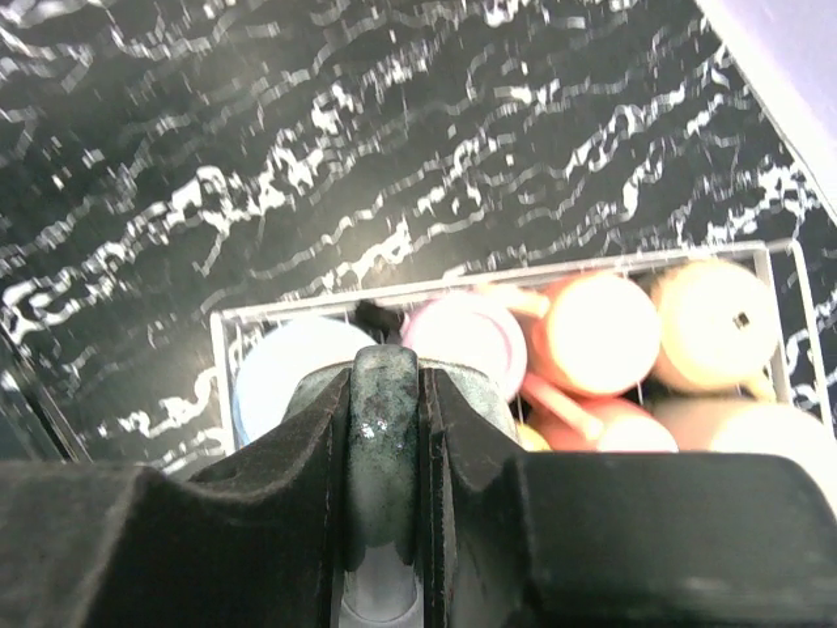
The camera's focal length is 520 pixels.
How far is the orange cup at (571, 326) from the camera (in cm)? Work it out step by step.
True size ≈ 7.7 cm
Edges: (566, 278), (580, 393)
Size in pixels = √((580 − 566)² + (393 − 278)²) = 116 px
Distance from the camera = focal length × true size ÷ size in pixels = 520 × 7.7 ÷ 116 = 34.5 cm
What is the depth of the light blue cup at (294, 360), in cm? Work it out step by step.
True size ≈ 8.5 cm
Edges: (233, 412), (341, 321)
Size in pixels = √((341 − 233)² + (412 − 321)²) = 141 px
Distance from the camera = focal length × true size ÷ size in pixels = 520 × 8.5 ÷ 141 = 31.3 cm
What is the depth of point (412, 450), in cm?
11.2
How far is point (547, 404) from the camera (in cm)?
34.9
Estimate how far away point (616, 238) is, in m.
0.484
